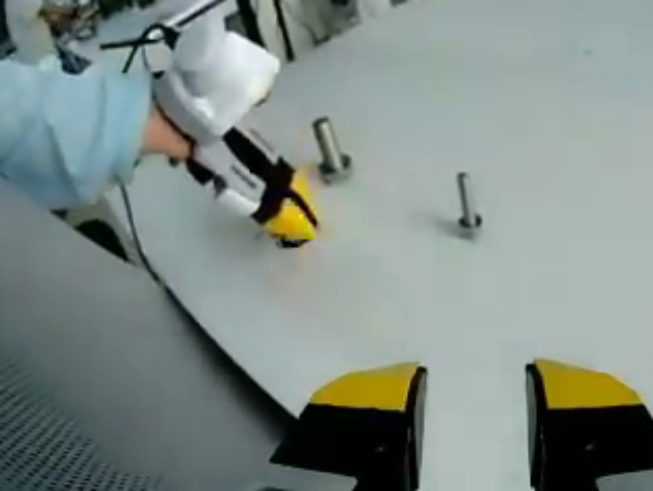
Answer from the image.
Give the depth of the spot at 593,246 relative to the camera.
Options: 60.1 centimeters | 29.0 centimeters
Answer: 29.0 centimeters
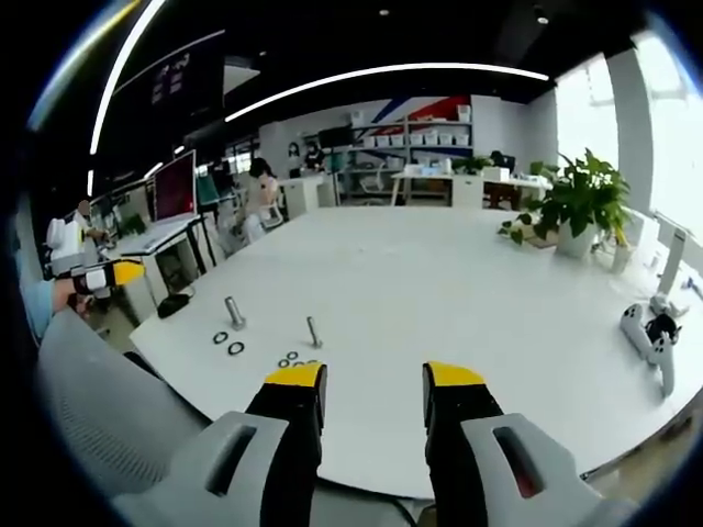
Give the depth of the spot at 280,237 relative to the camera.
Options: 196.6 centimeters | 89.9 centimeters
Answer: 89.9 centimeters
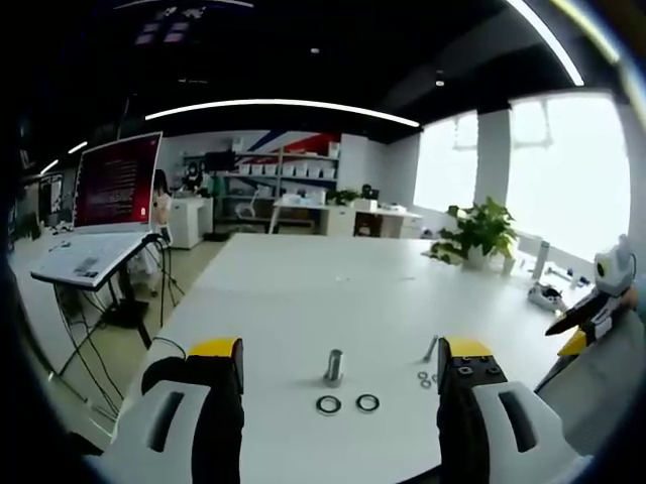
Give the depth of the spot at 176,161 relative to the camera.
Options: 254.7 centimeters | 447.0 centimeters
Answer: 447.0 centimeters
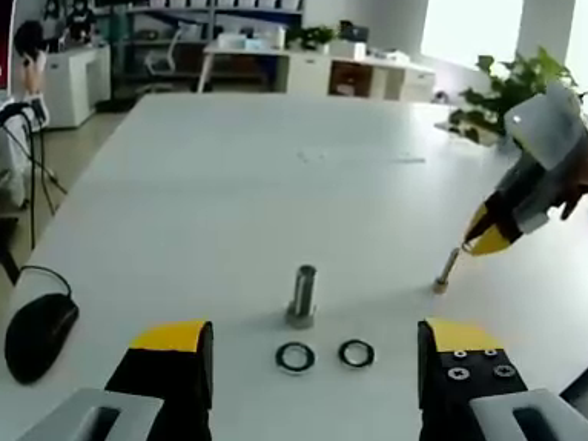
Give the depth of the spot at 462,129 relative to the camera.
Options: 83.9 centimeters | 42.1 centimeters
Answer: 83.9 centimeters
